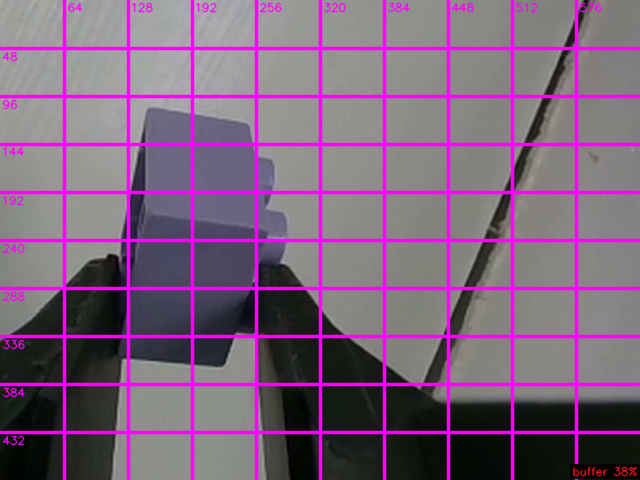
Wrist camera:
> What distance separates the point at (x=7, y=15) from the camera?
about 250 mm
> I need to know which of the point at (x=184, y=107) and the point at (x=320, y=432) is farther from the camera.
the point at (x=184, y=107)
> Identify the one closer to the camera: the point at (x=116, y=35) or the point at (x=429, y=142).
the point at (x=116, y=35)
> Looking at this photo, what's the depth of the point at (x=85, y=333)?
about 104 mm
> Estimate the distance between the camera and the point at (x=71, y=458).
about 90 mm
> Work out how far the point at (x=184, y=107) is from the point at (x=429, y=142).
about 127 mm
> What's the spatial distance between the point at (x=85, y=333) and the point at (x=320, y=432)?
about 44 mm
